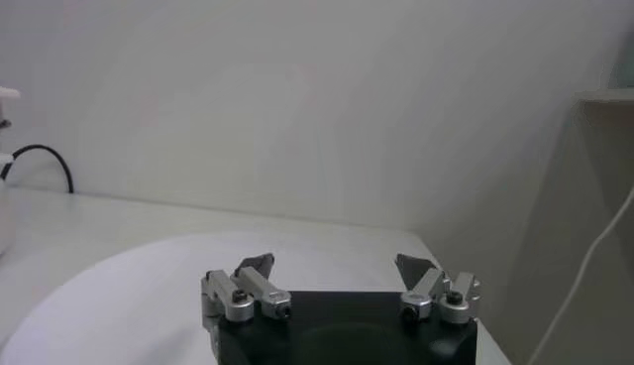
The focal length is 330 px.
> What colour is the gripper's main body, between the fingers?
Black.
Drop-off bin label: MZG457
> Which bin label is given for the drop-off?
The drop-off bin label is MZG457.
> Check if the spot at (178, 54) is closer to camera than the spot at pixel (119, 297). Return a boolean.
false
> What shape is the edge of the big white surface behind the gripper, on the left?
Its edge is curved, like part of a circle.
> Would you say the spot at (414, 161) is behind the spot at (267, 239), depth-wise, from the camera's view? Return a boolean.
true
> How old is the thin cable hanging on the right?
Can't tell from the photo.
